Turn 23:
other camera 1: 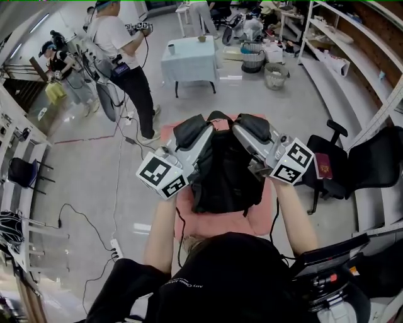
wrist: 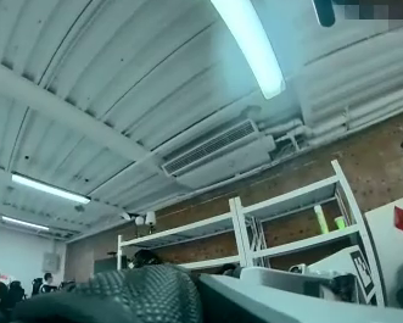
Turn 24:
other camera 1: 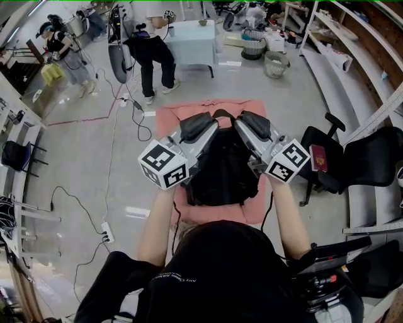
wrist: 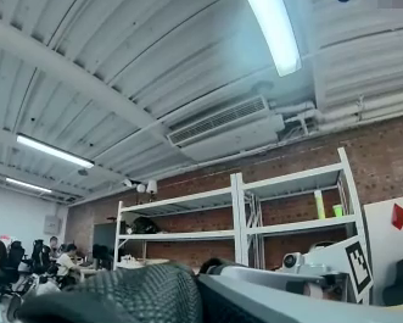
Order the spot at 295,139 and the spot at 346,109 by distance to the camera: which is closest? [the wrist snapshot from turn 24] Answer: the spot at 346,109
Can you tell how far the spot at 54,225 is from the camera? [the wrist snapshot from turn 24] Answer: 4.45 meters
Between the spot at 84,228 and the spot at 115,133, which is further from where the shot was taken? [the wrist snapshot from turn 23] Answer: the spot at 84,228
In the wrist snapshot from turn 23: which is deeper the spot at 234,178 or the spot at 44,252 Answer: the spot at 44,252
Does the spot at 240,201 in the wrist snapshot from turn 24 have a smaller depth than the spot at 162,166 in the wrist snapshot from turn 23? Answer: yes
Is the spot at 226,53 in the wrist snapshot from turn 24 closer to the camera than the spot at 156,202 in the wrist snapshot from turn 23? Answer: yes
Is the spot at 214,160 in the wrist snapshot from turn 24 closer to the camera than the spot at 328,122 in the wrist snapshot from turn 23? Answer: no
